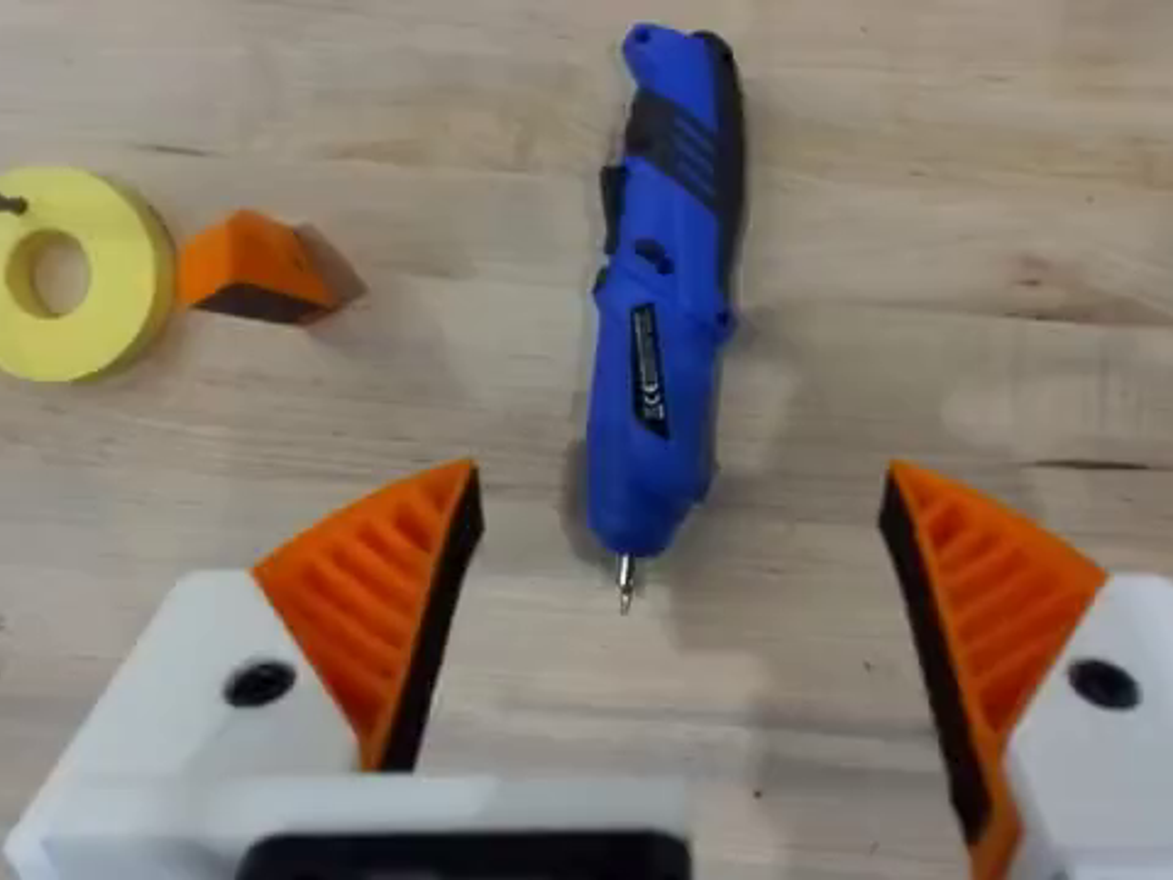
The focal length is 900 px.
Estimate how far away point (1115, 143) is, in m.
0.367
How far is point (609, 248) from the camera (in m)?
0.348
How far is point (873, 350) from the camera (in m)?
0.373
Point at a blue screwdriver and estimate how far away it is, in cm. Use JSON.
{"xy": [675, 179], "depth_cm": 33.5}
